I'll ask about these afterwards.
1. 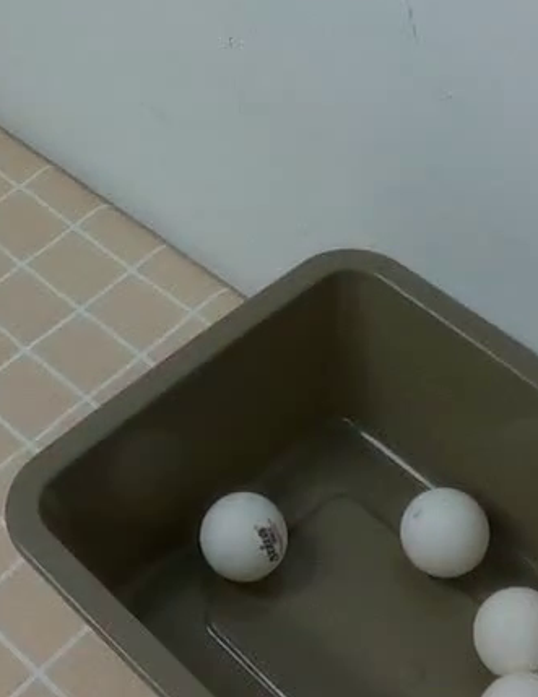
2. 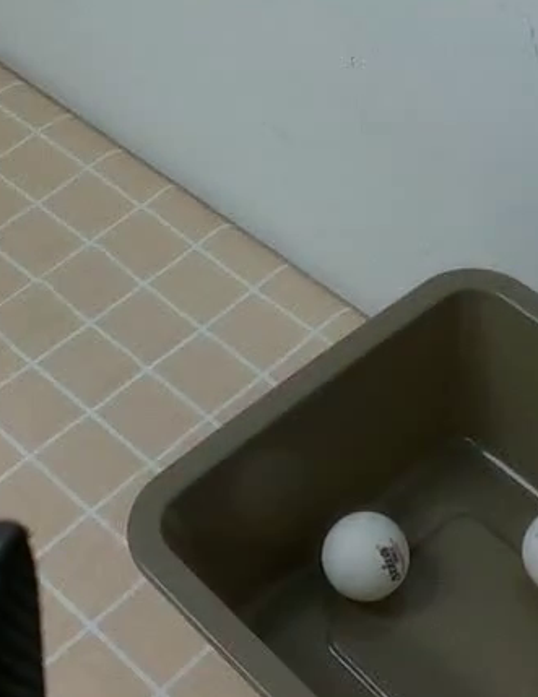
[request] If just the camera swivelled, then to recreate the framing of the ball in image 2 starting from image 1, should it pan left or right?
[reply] left
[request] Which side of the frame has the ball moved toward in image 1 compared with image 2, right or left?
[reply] left
